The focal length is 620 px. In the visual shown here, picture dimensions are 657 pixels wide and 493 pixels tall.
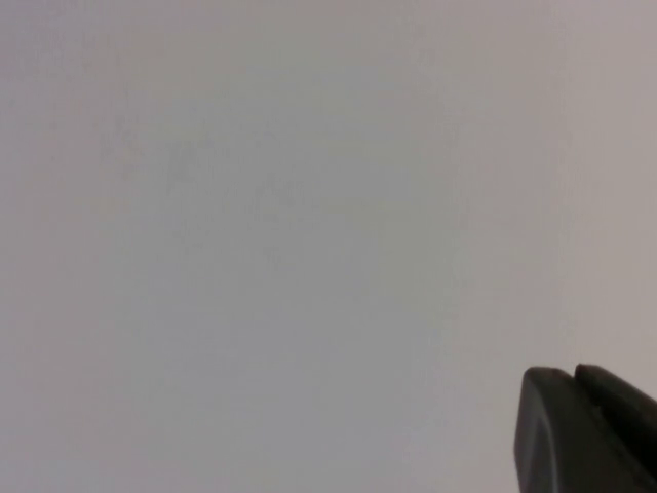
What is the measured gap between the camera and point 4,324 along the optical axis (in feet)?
1.624

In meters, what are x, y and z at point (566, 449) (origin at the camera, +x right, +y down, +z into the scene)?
(0.032, 0.027, 0.087)

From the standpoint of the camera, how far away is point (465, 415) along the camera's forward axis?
526 millimetres

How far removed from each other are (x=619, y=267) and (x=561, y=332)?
0.072 m

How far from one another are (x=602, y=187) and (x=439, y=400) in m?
0.219

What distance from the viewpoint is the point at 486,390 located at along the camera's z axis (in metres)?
0.524

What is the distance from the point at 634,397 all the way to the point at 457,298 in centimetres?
41.9

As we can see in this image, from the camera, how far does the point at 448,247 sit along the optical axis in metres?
0.508

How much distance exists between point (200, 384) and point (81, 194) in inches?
6.96

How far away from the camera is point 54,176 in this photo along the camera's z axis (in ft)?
1.581

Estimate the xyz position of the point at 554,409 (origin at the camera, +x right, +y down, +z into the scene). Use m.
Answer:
(0.034, 0.024, 0.097)

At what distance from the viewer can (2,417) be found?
0.504 meters

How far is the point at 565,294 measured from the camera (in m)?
0.520

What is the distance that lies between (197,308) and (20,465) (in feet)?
0.633

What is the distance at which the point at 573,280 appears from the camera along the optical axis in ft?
1.703

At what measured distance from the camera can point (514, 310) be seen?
20.44 inches

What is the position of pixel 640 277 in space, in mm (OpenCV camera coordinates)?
(256, 21, 522)
